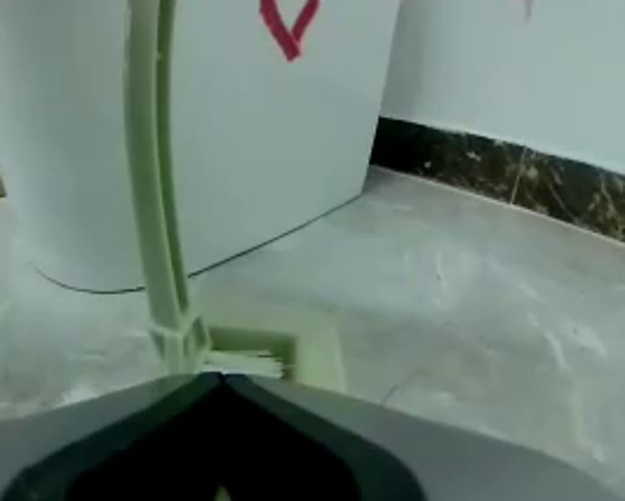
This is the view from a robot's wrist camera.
[request] the spot at column 142, row 337 further than 100 millimeters from cam
Answer yes or no.
[reply] Yes.
[request] How far does the spot at column 518, row 382 sit from the spot at column 48, row 67? Roughly is fine. Reply in plain English.
[reply] It's about 422 millimeters.
[request] How do the spot at column 128, row 372 and the spot at column 76, row 316 compare, which is closer to the camera? Reply in plain English.
[reply] The spot at column 128, row 372, it seems.
